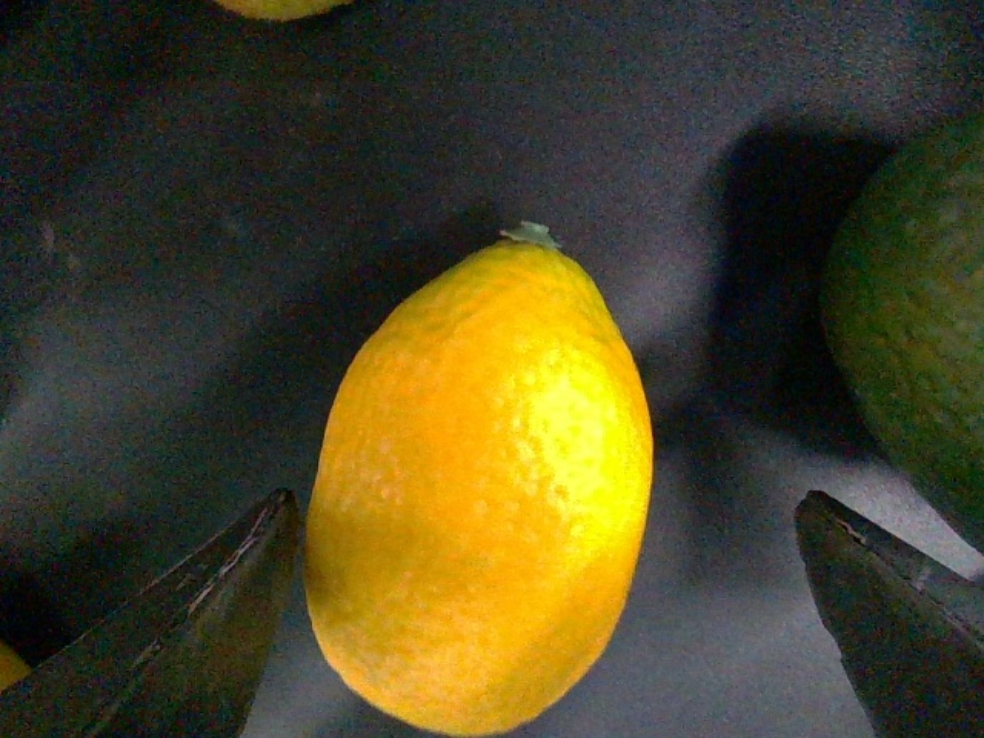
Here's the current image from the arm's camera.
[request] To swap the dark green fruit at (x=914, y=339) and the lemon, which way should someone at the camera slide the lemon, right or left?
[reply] Right
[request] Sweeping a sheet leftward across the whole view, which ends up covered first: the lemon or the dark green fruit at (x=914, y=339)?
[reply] The dark green fruit
